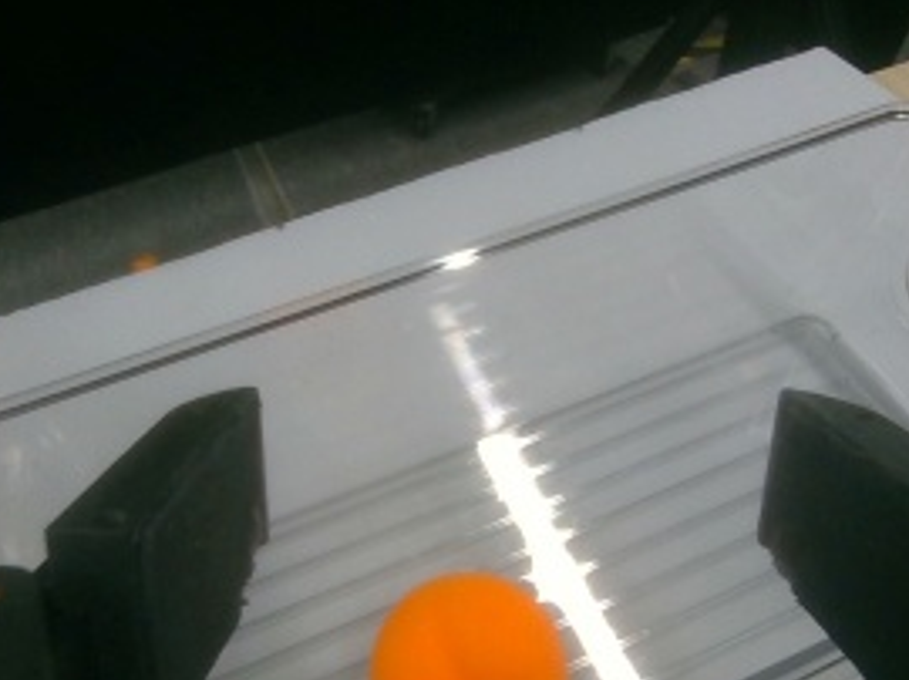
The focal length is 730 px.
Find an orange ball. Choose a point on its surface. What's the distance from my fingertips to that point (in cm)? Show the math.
Where the fingertips would meet: pixel (507, 426), depth ≈ 11.2 cm
Orange ball: pixel (469, 654), depth ≈ 15.0 cm
Forward = object depth − fingertip depth = 15.0 − 11.2 = 3.8 cm
Right of the fingertips ≈ -0.5 cm
Down from the fingertips ≈ 4.9 cm
Total distance = √(forward² + right² + down²) = √(3.8² + (-0.5)² + 4.9²) = 6.2 cm
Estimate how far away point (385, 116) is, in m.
1.42
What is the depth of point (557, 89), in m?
1.45
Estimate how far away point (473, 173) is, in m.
0.28
